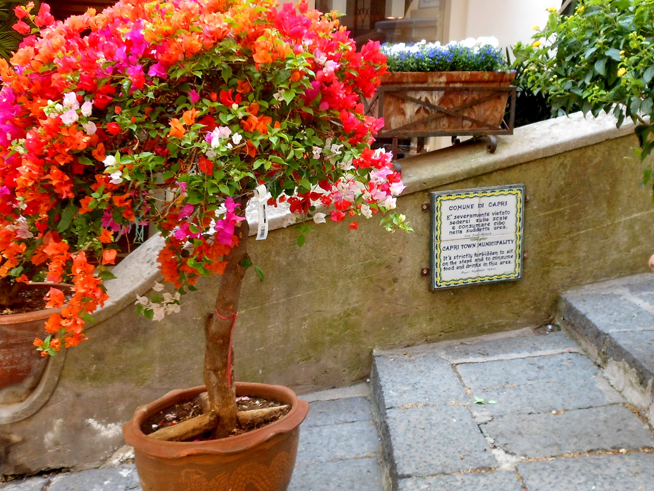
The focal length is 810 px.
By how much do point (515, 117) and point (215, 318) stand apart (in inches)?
128

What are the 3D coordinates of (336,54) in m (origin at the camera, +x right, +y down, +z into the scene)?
(0.03, -0.58, 2.46)

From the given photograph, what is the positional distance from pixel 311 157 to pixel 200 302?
1580 millimetres

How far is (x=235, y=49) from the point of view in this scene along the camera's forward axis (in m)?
2.30

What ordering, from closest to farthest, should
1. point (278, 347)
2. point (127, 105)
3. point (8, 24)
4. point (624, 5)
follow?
point (127, 105) → point (624, 5) → point (278, 347) → point (8, 24)

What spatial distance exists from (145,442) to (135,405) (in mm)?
1122

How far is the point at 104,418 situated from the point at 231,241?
1.77 metres

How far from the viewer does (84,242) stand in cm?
239

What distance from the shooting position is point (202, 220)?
2.33 meters

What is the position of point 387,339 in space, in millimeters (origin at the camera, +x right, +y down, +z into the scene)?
(320, 491, 4214)

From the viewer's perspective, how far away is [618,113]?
3252mm

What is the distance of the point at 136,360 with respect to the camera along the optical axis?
149 inches

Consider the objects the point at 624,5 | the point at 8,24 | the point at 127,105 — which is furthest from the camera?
the point at 8,24

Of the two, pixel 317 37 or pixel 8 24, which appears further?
pixel 8 24

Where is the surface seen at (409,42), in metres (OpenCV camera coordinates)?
(0.74, -1.82, 7.25)

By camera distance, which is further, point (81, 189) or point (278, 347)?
point (278, 347)

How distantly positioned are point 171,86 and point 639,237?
3.09 metres

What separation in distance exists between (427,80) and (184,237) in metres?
2.10

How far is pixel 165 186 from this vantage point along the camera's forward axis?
240 centimetres

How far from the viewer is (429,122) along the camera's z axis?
13.6 ft

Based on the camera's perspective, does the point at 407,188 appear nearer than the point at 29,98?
No

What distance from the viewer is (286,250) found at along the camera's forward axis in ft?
12.9

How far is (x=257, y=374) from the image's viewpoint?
158 inches
